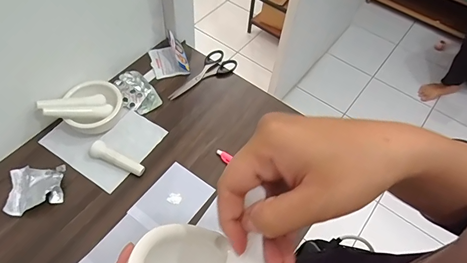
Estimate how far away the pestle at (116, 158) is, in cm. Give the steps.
Edge pixels: (91, 146), (143, 172)
Physical size parallel to the image plane: about 9.5 cm
Size in the image = sqrt((143 - 91)^2 + (172 - 146)^2) = 58 px
Focal length: about 360 px
Distance from the camera = focal length * physical size / size in the image = 360 * 9.5 / 58 = 59.0 cm
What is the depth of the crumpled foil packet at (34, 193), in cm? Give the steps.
Edge pixels: (6, 201), (63, 201)
Physical size parallel to the image plane: about 8.7 cm
Size in the image = 63 - 6 = 57 px
Distance from the camera = focal length * physical size / size in the image = 360 * 8.7 / 57 = 54.9 cm
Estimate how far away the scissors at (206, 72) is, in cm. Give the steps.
Edge pixels: (168, 97), (237, 64)
Physical size parallel to the image plane: about 14.9 cm
Size in the image = sqrt((237 - 168)^2 + (97 - 64)^2) = 76 px
Distance from the camera = focal length * physical size / size in the image = 360 * 14.9 / 76 = 70.6 cm
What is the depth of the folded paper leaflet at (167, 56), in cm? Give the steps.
Edge pixels: (169, 30), (185, 75)
Physical size parallel to the image plane: about 9.2 cm
Size in the image = sqrt((185 - 169)^2 + (75 - 30)^2) = 48 px
Distance from the camera = focal length * physical size / size in the image = 360 * 9.2 / 48 = 69.0 cm
